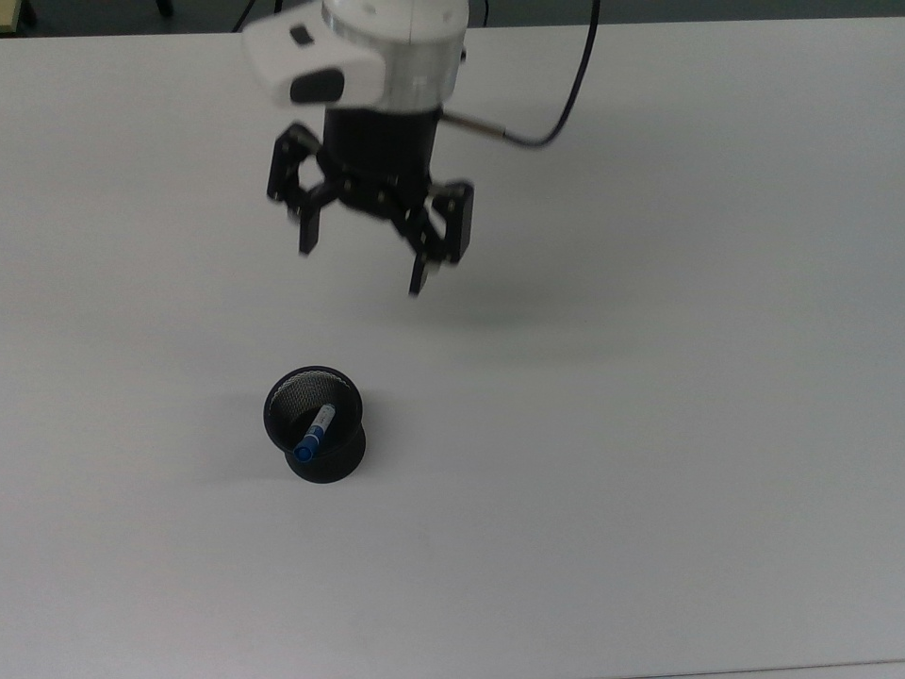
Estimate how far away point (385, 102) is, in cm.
50.2
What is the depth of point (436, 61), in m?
0.493
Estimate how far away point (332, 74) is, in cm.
47.8
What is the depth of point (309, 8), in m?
0.499
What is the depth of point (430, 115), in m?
0.533
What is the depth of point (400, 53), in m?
0.479
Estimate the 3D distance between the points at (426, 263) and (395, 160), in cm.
9.6
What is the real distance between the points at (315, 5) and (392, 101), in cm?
7.3
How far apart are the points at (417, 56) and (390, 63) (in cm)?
1.6
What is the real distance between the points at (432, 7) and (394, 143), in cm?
9.2
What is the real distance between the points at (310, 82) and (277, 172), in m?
0.136
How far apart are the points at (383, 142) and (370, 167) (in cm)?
2.0
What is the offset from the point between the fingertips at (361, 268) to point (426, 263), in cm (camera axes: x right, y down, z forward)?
5.3, 0.0, -4.1
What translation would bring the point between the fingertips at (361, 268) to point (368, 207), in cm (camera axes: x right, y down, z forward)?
1.2, -3.8, -5.7
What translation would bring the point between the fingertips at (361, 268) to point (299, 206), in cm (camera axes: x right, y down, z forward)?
-4.1, -4.2, -3.9
